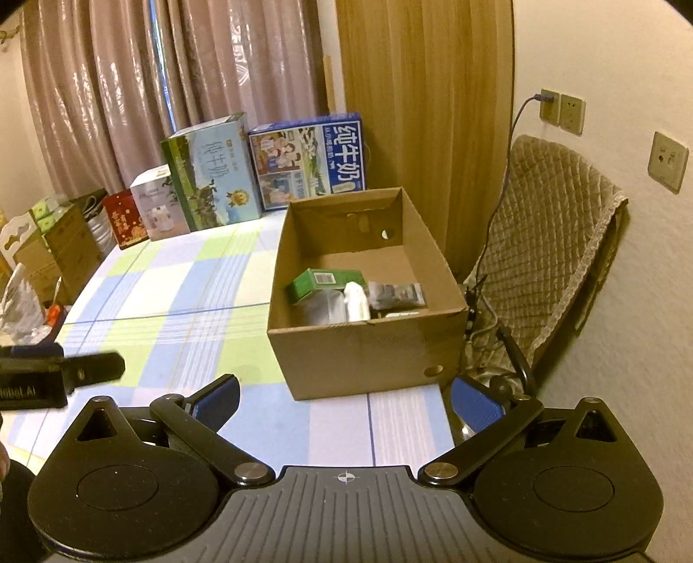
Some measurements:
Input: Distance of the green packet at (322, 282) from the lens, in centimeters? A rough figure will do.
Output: Roughly 45cm.
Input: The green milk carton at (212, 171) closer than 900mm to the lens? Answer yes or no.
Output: Yes.
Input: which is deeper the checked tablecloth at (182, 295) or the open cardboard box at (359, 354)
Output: The checked tablecloth.
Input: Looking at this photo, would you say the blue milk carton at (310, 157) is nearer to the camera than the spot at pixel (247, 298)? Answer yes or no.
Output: No.
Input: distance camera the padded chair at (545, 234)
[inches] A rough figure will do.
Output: Roughly 27in.
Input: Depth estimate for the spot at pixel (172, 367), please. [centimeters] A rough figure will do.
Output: Roughly 47cm.
